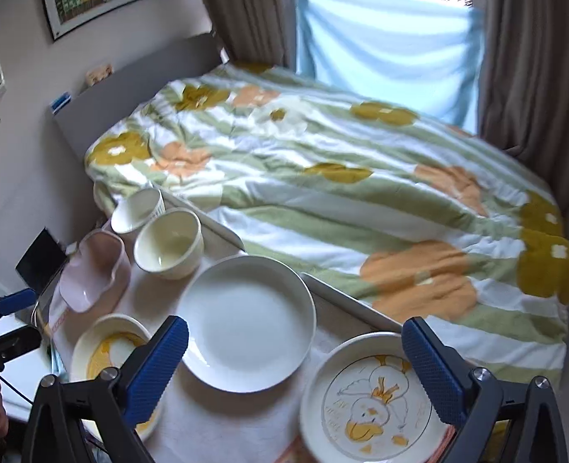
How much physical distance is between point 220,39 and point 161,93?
60.8 cm

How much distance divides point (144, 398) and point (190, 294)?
26.3 cm

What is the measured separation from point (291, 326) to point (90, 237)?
0.396m

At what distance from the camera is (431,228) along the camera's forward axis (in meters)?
0.518

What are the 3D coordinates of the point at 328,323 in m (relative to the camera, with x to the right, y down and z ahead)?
(0.050, 0.104, 0.271)

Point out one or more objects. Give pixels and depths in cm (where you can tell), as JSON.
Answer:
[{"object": "bed quilt", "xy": [334, 163]}, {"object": "small plate", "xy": [375, 408], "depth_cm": 20.2}]

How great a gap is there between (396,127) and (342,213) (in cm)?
47.4

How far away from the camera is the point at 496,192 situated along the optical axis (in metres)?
0.575

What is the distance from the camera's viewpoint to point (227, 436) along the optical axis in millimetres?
201

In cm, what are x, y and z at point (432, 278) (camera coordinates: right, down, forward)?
(30.9, 9.4, 46.1)

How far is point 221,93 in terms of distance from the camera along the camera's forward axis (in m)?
1.101

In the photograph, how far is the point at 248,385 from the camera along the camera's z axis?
23.7 cm

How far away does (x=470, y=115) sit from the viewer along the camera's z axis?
900mm

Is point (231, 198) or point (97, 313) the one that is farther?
point (231, 198)

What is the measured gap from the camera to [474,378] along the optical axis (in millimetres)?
52

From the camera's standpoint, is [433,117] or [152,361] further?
[433,117]

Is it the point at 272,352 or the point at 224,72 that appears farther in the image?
the point at 224,72

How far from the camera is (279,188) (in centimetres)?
62.8
